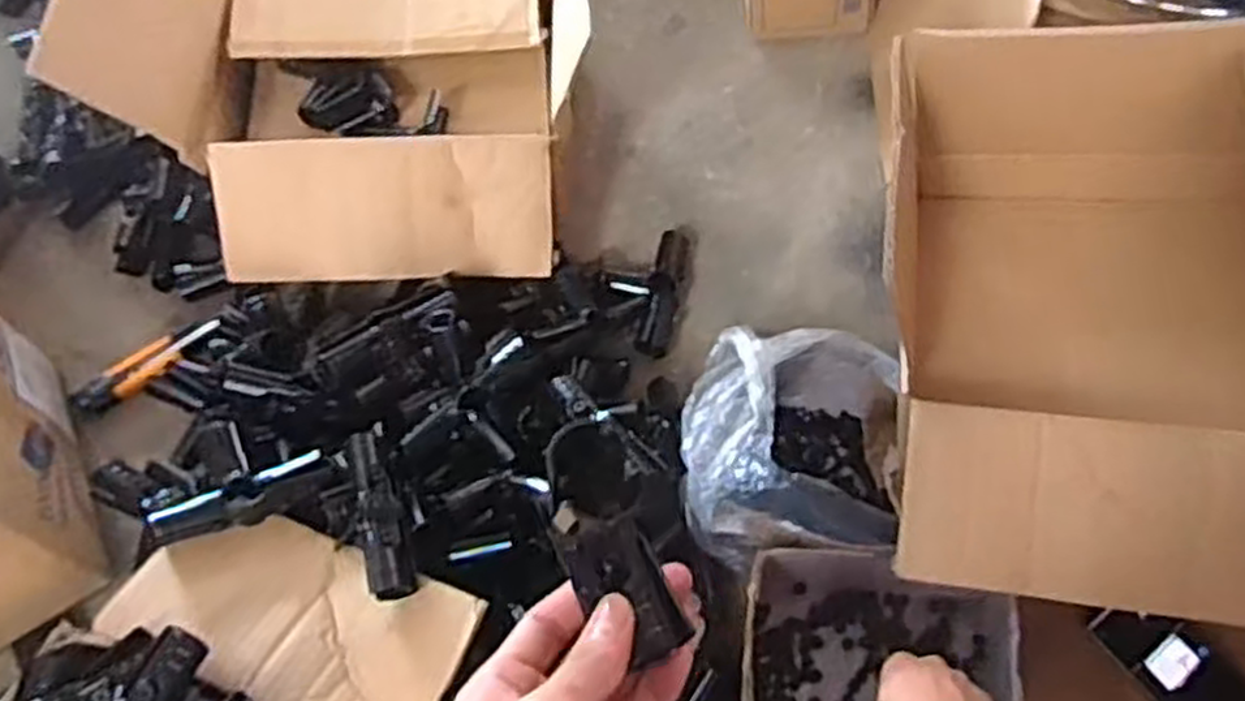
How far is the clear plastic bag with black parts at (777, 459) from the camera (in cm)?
84.7
